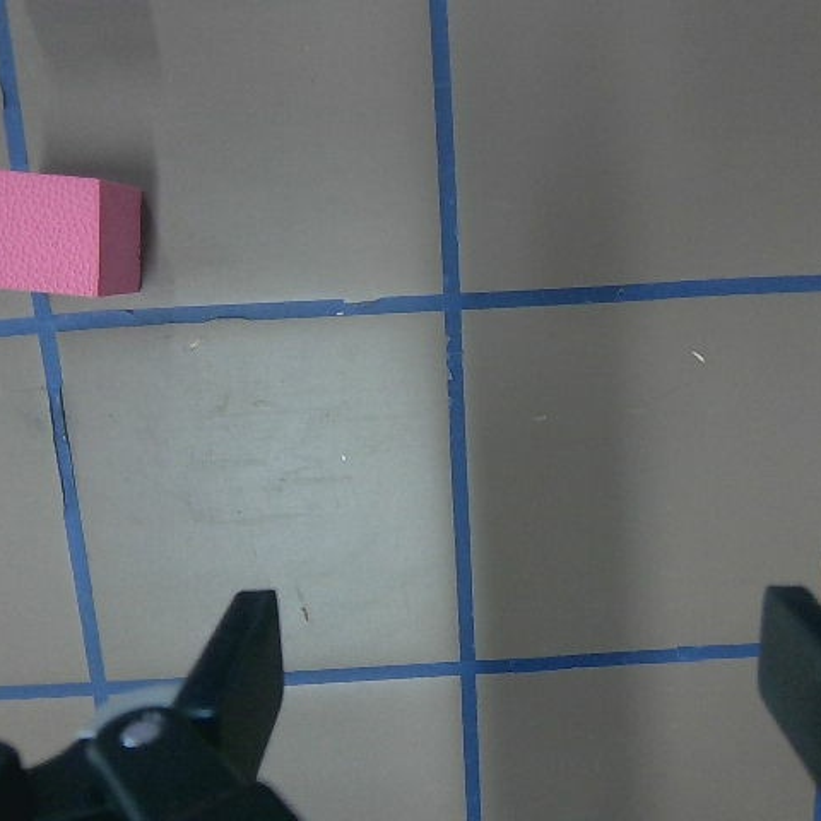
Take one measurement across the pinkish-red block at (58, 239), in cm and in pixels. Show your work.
True size ≈ 6.0 cm
Endpoints: (54, 295), (64, 175)
Size in the image = √((64 − 54)² + (295 − 175)²) = 120 px
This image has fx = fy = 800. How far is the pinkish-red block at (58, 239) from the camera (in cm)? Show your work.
Distance = focal length × true size ÷ size in the image = 800 × 6.0 ÷ 120 = 40.0 cm
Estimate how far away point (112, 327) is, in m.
0.471
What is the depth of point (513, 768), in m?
0.540
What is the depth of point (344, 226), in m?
0.463
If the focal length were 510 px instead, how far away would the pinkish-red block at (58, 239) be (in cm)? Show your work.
Distance = focal length × true size ÷ size in the image = 510 × 6.0 ÷ 120 = 25.5 cm
